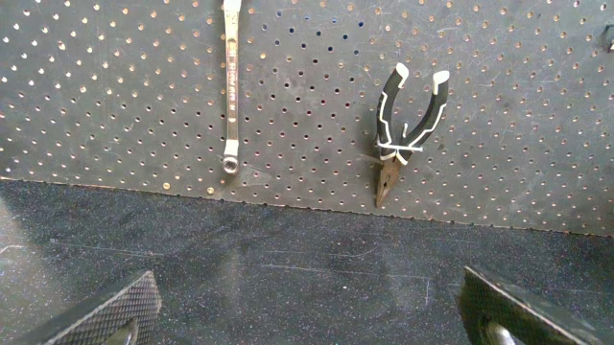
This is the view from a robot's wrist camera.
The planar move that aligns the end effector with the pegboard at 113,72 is 20.5cm to the left and 2.6cm up.
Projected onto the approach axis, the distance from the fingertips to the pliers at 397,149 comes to 22.5cm.
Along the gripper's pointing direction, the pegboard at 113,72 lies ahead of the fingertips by 24.1cm.
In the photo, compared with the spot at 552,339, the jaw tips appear higher.
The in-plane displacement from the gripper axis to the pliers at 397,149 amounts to 8.3cm to the right and 4.3cm down.
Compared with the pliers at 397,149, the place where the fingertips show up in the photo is lower.
